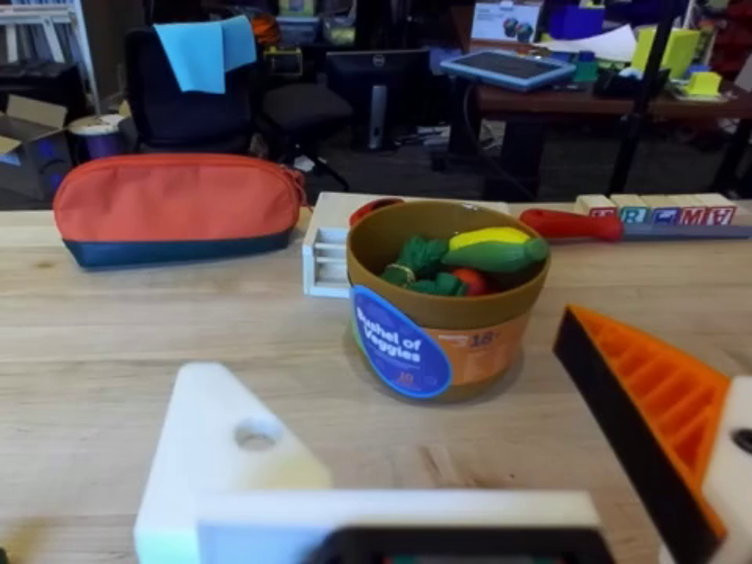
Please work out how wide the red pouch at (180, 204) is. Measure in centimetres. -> 10.5
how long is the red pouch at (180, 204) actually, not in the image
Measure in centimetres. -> 24.4
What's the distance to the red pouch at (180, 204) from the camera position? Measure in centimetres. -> 55.0
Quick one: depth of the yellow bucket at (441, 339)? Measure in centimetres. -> 36.4
